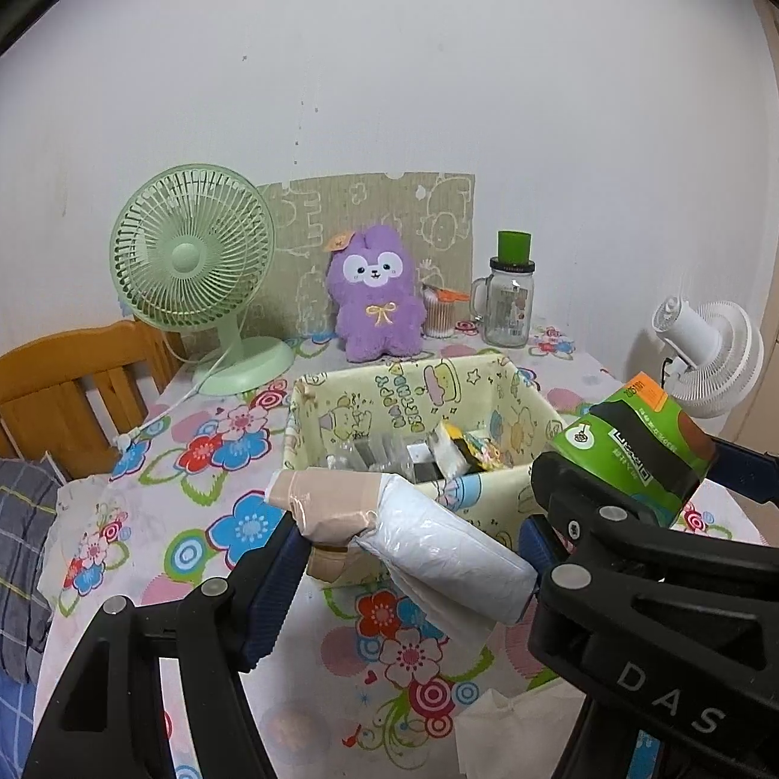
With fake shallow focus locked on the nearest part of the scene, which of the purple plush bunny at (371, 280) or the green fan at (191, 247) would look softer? the purple plush bunny
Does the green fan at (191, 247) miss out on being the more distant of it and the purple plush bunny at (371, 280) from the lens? yes
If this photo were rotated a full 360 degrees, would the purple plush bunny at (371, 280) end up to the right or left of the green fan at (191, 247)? right
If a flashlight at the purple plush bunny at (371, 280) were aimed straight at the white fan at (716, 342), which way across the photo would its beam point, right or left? right
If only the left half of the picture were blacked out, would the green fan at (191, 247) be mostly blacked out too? yes
